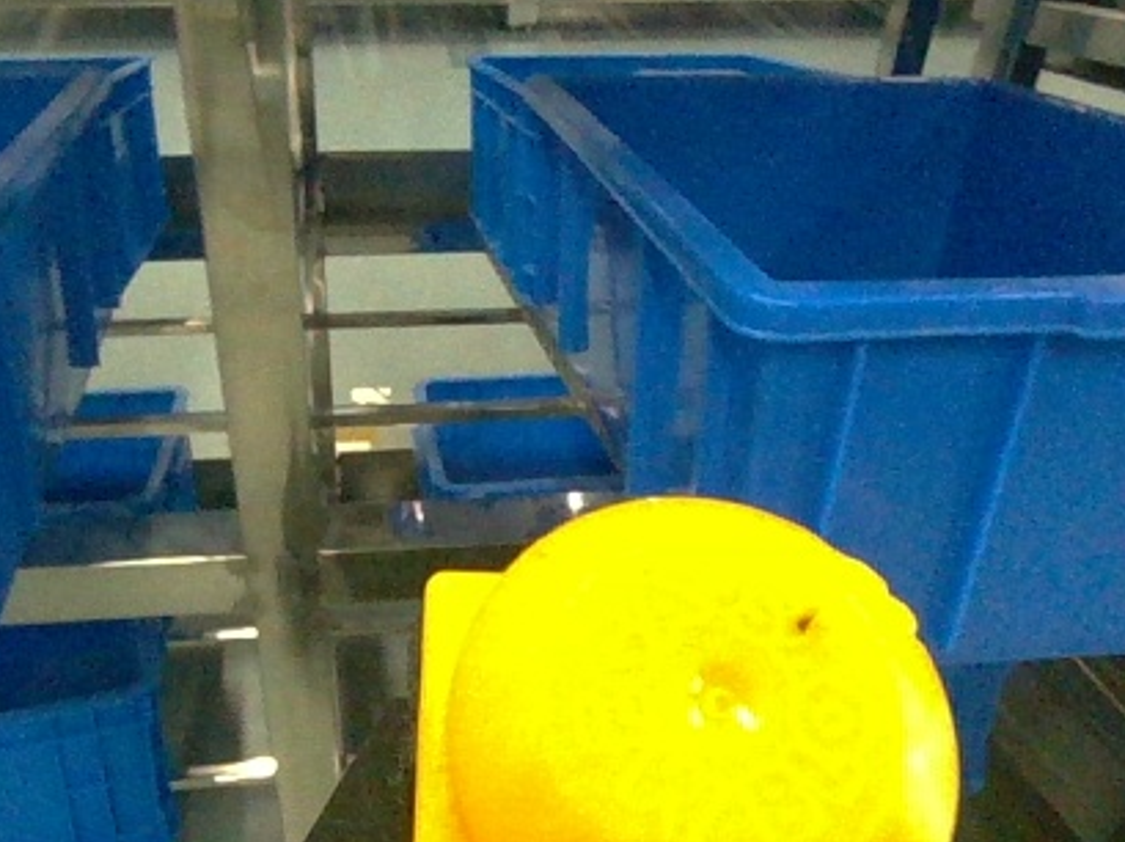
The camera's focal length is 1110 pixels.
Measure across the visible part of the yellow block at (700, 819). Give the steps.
Actual size ≈ 3.5 cm
Endpoints: (415, 807), (953, 831)
Size in pixels = sqrt((953 - 415)^2 + (831 - 807)^2) = 539 px
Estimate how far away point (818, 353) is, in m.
0.376
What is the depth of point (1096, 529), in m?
0.435
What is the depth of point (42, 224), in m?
0.590
